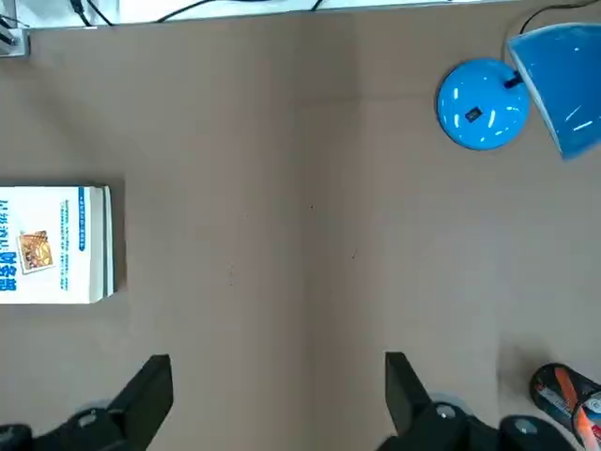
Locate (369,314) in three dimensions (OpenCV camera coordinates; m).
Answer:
(0.107, 0.137, 0.574)

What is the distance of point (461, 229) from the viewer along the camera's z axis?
0.572 meters

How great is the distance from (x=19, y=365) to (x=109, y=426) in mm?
646

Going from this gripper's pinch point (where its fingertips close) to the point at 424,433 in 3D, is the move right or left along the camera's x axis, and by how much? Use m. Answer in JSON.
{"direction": "right", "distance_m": 0.038}

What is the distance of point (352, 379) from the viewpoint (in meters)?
0.575

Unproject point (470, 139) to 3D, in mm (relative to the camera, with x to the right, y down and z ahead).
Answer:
(261, -135, 557)

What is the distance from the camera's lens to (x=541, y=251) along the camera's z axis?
573mm

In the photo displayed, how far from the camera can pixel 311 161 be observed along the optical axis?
0.568 m

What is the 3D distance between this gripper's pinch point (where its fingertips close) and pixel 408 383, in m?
0.060

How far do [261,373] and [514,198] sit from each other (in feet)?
1.595

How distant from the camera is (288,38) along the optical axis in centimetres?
56.4

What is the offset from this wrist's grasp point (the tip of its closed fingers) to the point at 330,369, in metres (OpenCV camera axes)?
(0.053, 0.171, 0.419)

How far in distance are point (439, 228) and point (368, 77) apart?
0.262 metres

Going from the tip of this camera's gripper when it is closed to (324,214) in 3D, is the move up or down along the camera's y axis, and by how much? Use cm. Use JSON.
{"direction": "up", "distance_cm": 7.4}

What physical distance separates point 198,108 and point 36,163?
0.269 meters

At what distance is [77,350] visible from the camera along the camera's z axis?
0.573m

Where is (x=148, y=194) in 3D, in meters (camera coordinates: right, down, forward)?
(-0.239, -0.050, 0.568)

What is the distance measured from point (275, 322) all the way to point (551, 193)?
48.2 cm

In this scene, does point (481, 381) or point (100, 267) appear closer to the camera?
point (100, 267)

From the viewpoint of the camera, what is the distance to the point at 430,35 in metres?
0.564

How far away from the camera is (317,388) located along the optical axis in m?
0.576

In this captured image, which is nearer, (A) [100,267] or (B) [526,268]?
(A) [100,267]

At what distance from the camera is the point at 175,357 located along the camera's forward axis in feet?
1.884

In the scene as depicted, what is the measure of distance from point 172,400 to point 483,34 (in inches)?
25.73
